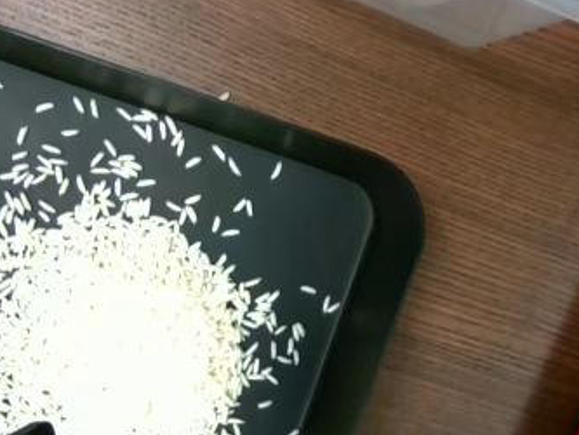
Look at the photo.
The distance from the camera to pixel <259, 366> is 220 mm.
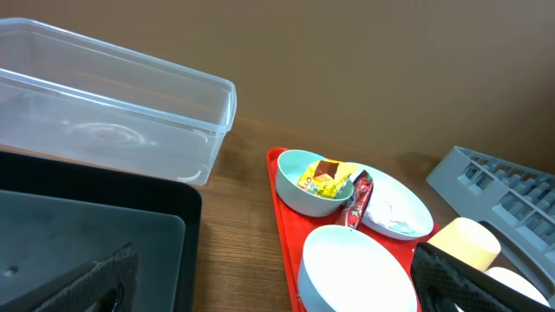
The distance from the camera to pixel <406, 109> is 662 mm.
